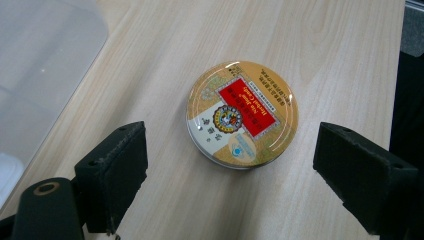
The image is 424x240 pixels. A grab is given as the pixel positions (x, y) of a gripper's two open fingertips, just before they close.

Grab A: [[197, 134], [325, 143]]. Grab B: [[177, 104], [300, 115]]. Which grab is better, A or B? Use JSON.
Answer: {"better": "B", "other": "finger_hits_object"}

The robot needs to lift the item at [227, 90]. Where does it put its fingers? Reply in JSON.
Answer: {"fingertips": [[182, 91], [298, 147]]}

